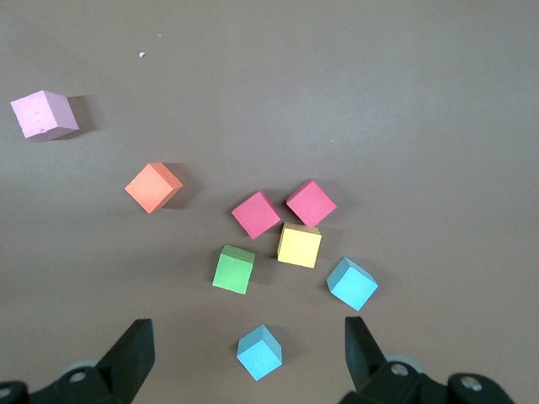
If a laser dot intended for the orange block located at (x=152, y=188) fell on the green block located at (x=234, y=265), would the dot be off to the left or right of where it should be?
Right
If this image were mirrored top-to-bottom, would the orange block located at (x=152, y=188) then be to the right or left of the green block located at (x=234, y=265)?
Left
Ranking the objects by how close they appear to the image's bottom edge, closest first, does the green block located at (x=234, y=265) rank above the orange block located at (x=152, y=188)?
Yes
